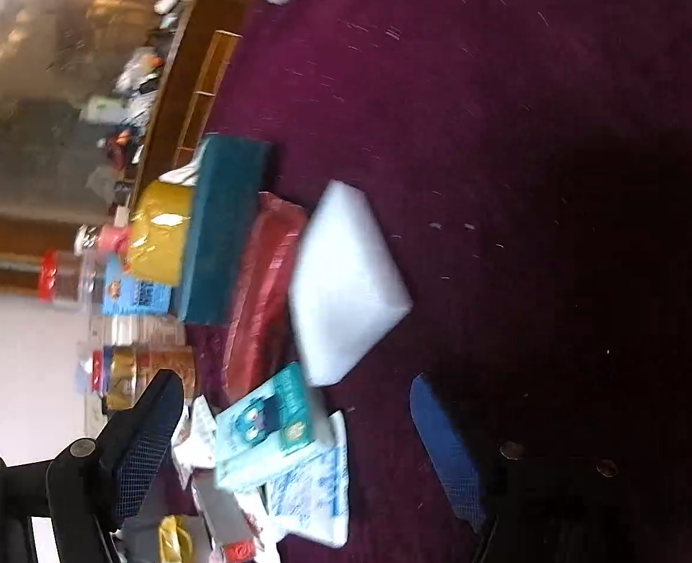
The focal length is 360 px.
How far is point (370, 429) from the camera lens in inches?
6.38

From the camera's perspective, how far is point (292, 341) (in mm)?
216

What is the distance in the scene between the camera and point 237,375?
23.6 cm

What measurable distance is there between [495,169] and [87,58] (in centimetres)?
126.0

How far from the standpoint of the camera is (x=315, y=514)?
6.19 inches

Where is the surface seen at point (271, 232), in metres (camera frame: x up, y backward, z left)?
(0.032, -0.231, 0.048)

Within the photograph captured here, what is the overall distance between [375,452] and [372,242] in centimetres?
9.6

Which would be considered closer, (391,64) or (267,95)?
(391,64)

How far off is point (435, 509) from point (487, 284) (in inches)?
3.54

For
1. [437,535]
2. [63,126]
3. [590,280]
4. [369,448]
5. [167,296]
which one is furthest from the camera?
[63,126]

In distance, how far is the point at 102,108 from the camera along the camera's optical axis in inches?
36.78

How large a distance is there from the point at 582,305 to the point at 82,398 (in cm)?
183.7

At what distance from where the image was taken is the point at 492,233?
12.3 cm

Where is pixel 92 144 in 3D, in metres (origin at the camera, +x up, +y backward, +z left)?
(0.516, -1.027, 0.907)

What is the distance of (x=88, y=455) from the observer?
0.194 feet

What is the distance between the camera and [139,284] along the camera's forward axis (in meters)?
0.446

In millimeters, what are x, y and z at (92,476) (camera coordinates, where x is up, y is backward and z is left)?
(-43, -56, 53)

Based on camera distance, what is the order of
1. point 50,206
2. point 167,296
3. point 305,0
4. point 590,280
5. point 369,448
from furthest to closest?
point 50,206
point 167,296
point 305,0
point 369,448
point 590,280

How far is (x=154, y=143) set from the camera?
934 mm

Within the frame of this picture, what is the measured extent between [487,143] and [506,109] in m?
0.016

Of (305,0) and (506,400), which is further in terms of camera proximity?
(305,0)

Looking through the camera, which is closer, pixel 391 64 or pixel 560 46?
pixel 560 46

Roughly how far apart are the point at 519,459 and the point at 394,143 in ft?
0.485
